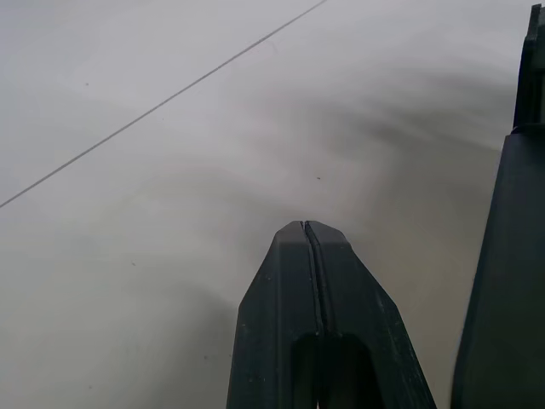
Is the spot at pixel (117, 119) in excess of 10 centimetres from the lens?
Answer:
Yes.
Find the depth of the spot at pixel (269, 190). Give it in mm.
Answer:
The camera is 164 millimetres from the spot at pixel (269, 190).
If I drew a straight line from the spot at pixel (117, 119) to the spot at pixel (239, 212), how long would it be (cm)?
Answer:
That's roughly 10.9 centimetres.
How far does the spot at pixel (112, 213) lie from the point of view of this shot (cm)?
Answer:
I'd say 15.4 centimetres.
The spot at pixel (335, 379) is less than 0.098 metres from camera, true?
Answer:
Yes.
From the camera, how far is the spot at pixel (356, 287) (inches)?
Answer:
Its depth is about 2.6 inches.
